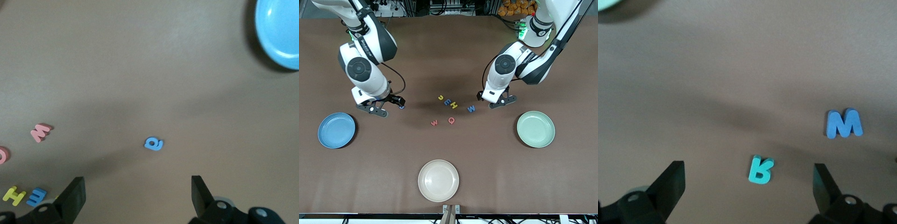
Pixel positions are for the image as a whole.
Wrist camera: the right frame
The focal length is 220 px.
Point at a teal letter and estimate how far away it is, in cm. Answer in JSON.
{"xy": [760, 170], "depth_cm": 26.0}
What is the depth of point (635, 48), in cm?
24.7
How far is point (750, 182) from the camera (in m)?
0.273
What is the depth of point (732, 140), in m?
0.262
